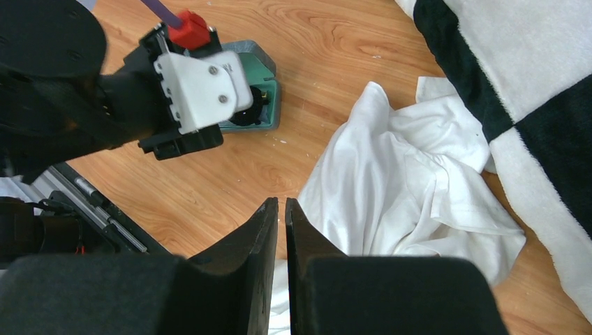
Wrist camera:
**Question:** You're trying to reach the white cloth at (397, 199). Move left or right? Tell me briefly.
**Answer:** That's right.

**Question:** How far does the hand need to go straight ahead to be even with the white cloth at (397, 199)? Tell me briefly.
**Answer:** 7.7 cm or so.

**Question:** For alignment with the white fabric at (535, 200), is a left correction of the hand required? (Y/N)
**Answer:** N

**Question:** How much more must the gripper move forward for its fingers to be level with the white fabric at (535, 200)? Tell me briefly.
**Answer:** Looks like 3.7 cm.

